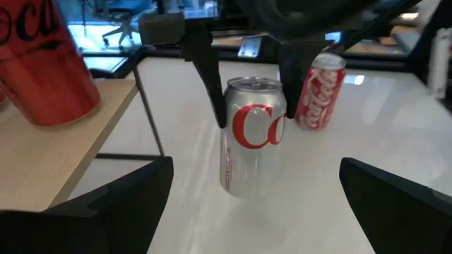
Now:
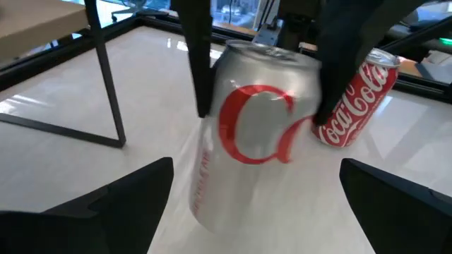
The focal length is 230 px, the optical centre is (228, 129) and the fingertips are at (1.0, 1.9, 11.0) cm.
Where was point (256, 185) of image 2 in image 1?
[261, 161]
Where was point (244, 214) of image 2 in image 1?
[259, 182]
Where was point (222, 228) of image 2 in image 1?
[249, 194]
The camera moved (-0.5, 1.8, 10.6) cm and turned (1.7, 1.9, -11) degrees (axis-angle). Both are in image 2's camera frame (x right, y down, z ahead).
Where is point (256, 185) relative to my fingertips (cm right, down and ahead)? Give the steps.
Same point in image 1: (261, 161)
Lens distortion: small, but the point shifts too little to triangulate reliably
Depth by eye ≈ 12.1 cm
Right of the camera = (x − centre x) × depth ÷ focal length = (256 − 228) × 12.1 ÷ 230 = 1.5 cm
Down from the camera = (y − centre y) × depth ÷ focal length = (185 − 129) × 12.1 ÷ 230 = 2.9 cm
Offset = (right, down, depth) − fingertips = (1.5, 2.9, 12.1) − (1.0, 1.9, 11.0) = (0.5, 1.0, 1.1) cm
Between the fingers? maybe
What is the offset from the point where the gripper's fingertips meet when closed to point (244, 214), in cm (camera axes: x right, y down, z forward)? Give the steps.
Same point in image 1: (259, 182)
Lens distortion: small
With the camera's turn undone = (259, 182) rotated by (-1.7, -1.9, 11) degrees = (240, 193)
Shift in y = 193 − 214 = -21 px
Pixels from centre = 193 − 129 = 64 px
Depth = (focal length × move down − pixels from centre × move ahead) ÷ shift = (230 × 1.8 − 64 × 10.6) ÷ (-21) = (414 − 678.4) ÷ (-21) = -264.4 ÷ (-21) = 12.6 cm
Right of the camera = (x − centre x) × depth ÷ focal length = (244 − 228) × 12.6 ÷ 230 = 0.9 cm
Down from the camera = (y − centre y) × depth ÷ focal length = (214 − 129) × 12.6 ÷ 230 = 4.7 cm
Offset = (right, down, depth) − fingertips = (0.9, 4.7, 12.6) − (1.0, 1.9, 11.0) = (-0.1, 2.8, 1.6) cm
Between the fingers? no
